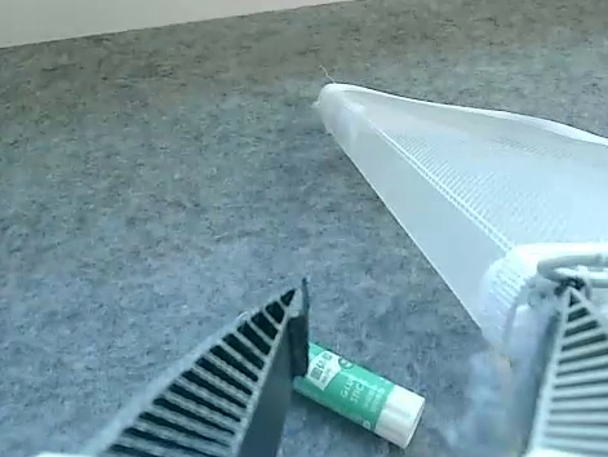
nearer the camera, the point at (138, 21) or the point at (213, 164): the point at (213, 164)
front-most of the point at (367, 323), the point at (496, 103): the point at (367, 323)
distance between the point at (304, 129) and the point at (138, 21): 8 inches
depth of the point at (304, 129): 15 inches
